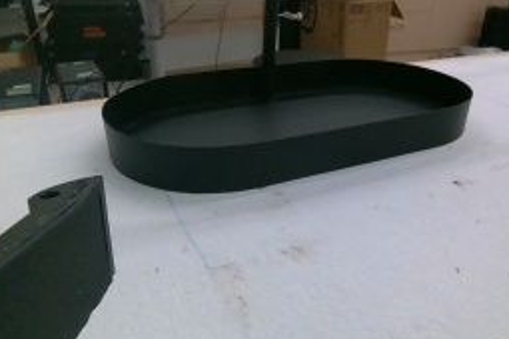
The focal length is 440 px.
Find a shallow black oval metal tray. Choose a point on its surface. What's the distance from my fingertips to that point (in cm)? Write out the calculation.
Where the fingertips would meet: pixel (310, 200), depth ~ 11.4 cm
Shallow black oval metal tray: pixel (224, 130), depth ~ 34.2 cm
Ahead = object depth - fingertip depth = 34.2 - 11.4 = 22.8 cm
Right of the fingertips ~ -4.8 cm
Down from the fingertips ~ -4.0 cm
Total distance = sqrt(ahead**2 + right**2 + down**2) = sqrt(22.8**2 + (-4.8)**2 + (-4.0)**2) = 23.6 cm
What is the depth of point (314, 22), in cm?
256.0
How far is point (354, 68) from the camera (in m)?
0.437
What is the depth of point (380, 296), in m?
0.188
